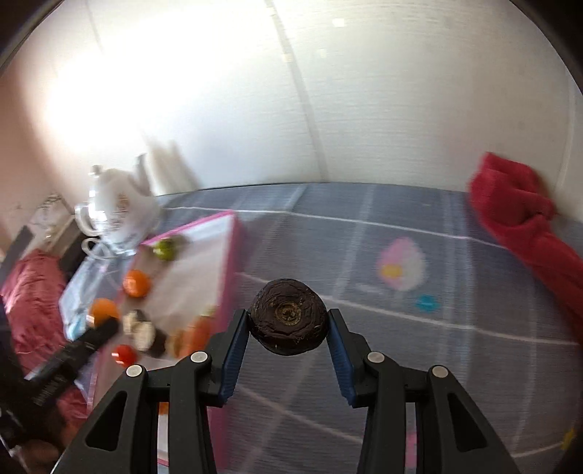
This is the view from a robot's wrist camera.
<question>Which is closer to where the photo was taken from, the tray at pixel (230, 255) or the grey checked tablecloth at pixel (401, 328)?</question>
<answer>the grey checked tablecloth</answer>
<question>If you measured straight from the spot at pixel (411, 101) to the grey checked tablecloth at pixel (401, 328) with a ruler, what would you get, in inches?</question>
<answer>9.5in</answer>
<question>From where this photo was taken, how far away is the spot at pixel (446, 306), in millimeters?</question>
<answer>151mm</answer>
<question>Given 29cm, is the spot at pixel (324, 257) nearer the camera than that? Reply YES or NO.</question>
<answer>YES</answer>
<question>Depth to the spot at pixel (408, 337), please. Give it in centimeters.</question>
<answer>14.9cm</answer>
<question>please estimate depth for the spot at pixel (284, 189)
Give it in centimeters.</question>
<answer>34.0cm</answer>
